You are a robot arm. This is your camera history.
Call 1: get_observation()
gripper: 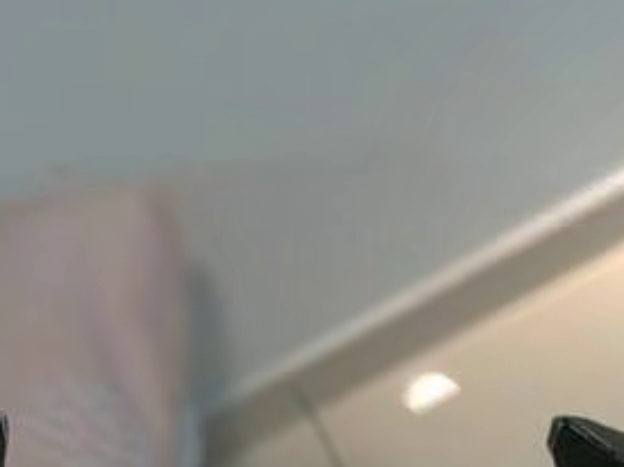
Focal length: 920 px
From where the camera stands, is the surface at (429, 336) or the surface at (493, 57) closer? surface at (493, 57)
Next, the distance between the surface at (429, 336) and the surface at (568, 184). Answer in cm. 21.2
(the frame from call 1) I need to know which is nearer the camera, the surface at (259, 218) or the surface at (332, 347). surface at (259, 218)
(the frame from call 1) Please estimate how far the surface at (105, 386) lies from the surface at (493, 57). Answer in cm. 50.0
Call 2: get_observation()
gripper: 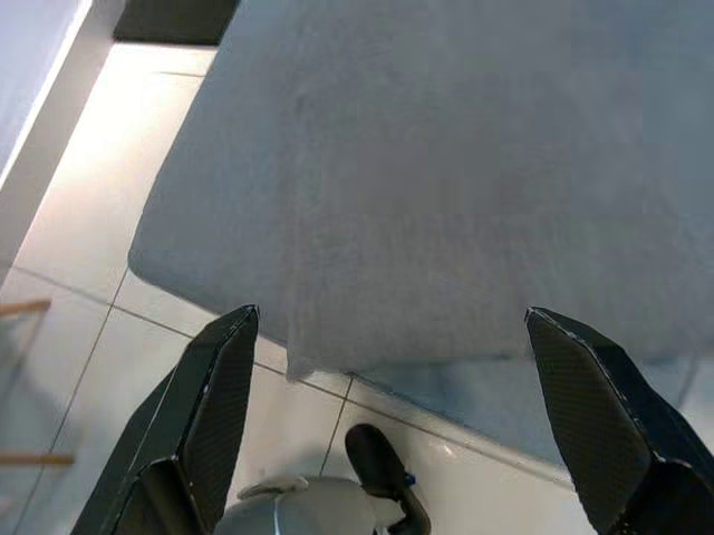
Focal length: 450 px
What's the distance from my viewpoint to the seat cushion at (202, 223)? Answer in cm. 46.5
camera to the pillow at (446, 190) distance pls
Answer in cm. 25.6
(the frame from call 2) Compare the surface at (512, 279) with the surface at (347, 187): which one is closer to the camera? surface at (512, 279)
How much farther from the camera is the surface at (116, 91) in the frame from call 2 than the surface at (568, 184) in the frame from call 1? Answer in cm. 18.3
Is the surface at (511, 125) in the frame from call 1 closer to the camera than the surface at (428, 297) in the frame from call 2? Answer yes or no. no
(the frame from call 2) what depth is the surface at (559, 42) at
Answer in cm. 26.8
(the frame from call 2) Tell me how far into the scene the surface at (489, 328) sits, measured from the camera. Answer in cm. 23.6
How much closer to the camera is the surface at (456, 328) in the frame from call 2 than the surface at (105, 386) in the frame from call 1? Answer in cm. 20.4
